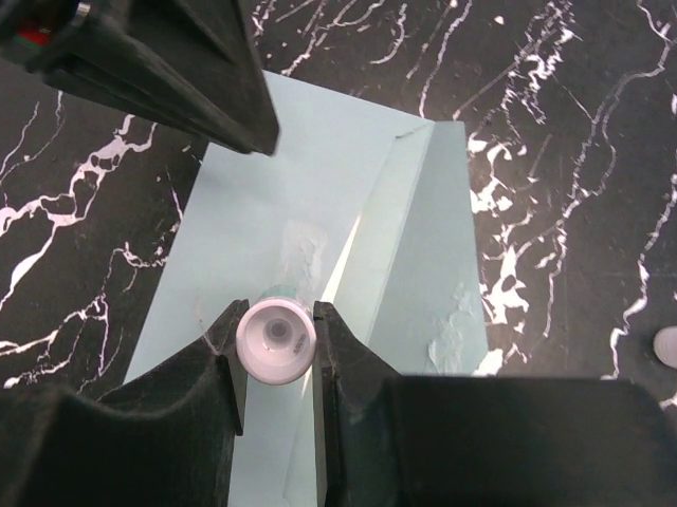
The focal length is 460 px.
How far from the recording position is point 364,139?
244 mm

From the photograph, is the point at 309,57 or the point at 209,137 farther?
the point at 309,57

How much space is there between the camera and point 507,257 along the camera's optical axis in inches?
9.48

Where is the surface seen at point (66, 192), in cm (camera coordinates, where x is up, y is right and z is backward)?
(3.3, -14.6, -23.5)

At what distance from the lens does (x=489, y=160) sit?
24.8 cm

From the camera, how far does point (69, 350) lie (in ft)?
0.737

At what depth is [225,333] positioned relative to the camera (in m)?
0.109

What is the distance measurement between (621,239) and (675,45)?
11.3cm

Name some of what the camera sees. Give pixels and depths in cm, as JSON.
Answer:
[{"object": "white tube", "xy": [276, 340], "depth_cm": 11.7}]

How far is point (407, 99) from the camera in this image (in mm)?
250

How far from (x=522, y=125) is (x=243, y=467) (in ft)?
0.744

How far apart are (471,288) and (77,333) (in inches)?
7.69

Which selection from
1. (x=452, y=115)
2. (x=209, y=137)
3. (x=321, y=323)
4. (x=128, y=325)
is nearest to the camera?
(x=321, y=323)

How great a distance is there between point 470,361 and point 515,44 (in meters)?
0.175

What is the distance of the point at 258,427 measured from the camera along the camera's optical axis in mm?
222

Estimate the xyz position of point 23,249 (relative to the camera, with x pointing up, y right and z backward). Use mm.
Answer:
(2, -167, -230)

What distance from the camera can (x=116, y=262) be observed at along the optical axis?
0.232m

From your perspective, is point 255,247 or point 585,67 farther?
point 585,67
